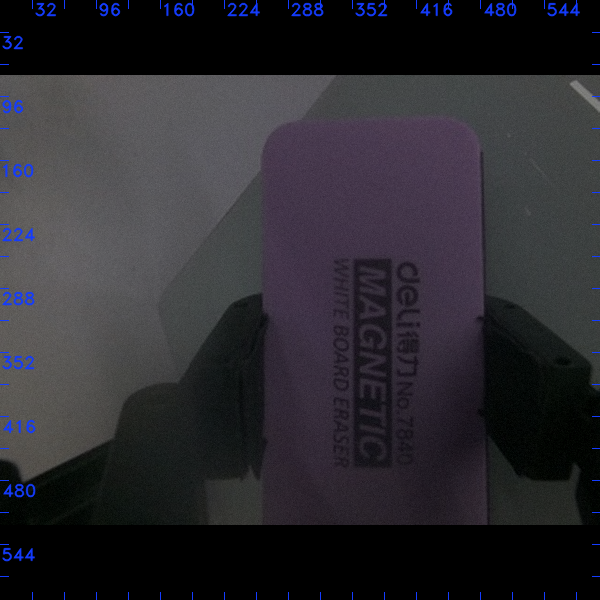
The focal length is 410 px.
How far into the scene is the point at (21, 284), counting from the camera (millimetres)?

approx. 213 mm

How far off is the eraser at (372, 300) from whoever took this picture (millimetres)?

approx. 79 mm

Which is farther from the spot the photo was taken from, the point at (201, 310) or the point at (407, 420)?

the point at (201, 310)

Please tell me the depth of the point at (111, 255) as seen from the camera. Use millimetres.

approx. 236 mm

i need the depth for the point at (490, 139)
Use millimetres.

approx. 115 mm

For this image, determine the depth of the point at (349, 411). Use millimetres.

approx. 78 mm

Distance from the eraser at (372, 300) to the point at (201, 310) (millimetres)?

approx. 135 mm

